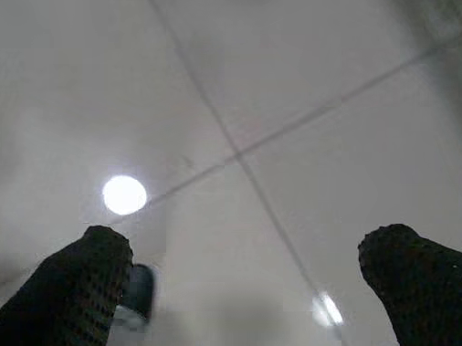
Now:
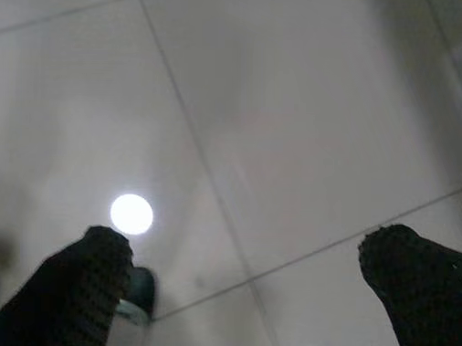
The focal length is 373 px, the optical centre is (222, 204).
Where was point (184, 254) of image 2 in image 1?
[205, 145]
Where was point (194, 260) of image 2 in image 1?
[215, 150]
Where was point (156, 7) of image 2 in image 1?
out of view
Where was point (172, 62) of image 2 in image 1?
out of view
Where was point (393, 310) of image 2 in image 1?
on the gripper
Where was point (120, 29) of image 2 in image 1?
out of view
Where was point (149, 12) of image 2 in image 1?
out of view
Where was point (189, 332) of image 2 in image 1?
[221, 220]
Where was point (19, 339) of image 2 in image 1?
on the gripper
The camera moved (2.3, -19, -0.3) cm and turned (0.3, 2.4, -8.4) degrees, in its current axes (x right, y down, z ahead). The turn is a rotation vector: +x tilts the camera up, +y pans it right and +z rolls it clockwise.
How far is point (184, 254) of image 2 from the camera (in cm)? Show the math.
Match in image 1: (205, 145)
Lens distortion: small
With the camera's turn undone = (205, 145) rotated by (-0.3, -2.4, 8.4) degrees = (198, 144)
Parallax in y = 144 - 254 = -110 px
Pixels from centre = 144 - 204 = -60 px
Depth = (focal length * move down - pixels from centre * move ahead) / parallax = (373 * (-19) - (-60) * (-0.3)) / (-110) = (-7087 - 18) / (-110) = -7105 / (-110) = 64.6 cm
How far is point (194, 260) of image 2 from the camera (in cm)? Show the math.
Match in image 1: (215, 150)
Lens distortion: small
With the camera's turn undone = (215, 150) rotated by (-0.3, -2.4, 8.4) degrees = (207, 150)
Parallax in y = 150 - 260 = -110 px
Pixels from centre = 150 - 204 = -54 px
Depth = (focal length * move down - pixels from centre * move ahead) / parallax = (373 * (-19) - (-54) * (-0.3)) / (-110) = (-7087 - 16.2) / (-110) = -7103.2 / (-110) = 64.6 cm
